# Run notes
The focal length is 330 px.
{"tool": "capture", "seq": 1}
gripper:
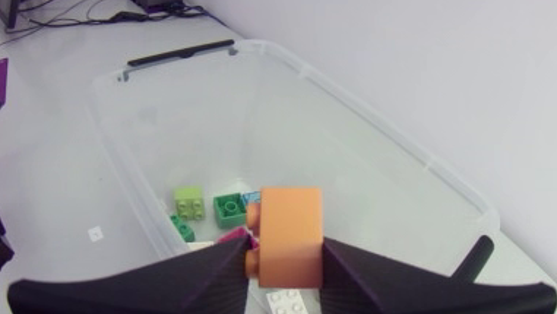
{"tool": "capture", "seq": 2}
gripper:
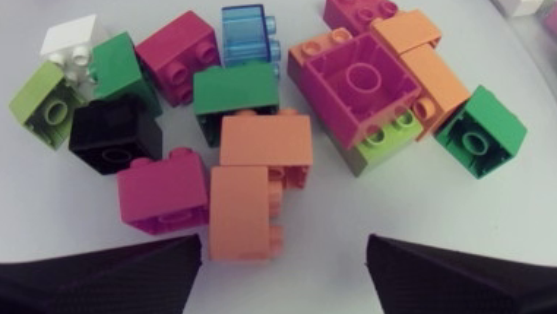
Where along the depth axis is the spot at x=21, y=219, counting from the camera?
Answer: It's roughly 0.132 metres from the lens.
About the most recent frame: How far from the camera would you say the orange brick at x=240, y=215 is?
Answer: 0.105 metres, roughly.
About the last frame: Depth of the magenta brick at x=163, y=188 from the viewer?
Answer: Depth: 0.108 metres.
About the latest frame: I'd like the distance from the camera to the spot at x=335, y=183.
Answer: Approximately 0.142 metres.
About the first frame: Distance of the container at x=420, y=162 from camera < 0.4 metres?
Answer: yes
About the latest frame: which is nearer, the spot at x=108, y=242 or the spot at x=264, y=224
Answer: The spot at x=264, y=224 is in front.
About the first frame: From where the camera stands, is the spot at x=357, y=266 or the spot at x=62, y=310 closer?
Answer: The spot at x=62, y=310 is nearer.
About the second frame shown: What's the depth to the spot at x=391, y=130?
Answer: The spot at x=391, y=130 sits about 0.129 metres away.
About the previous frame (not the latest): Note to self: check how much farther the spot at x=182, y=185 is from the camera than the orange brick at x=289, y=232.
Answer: The spot at x=182, y=185 is farther by 0.265 metres.
